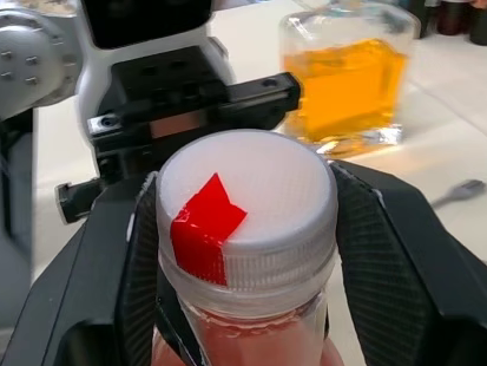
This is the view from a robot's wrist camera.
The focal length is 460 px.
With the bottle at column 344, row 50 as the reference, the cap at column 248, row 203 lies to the left in the picture.
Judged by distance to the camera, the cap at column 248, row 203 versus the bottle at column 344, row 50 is closer.
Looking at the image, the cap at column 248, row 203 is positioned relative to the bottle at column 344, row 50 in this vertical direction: down.
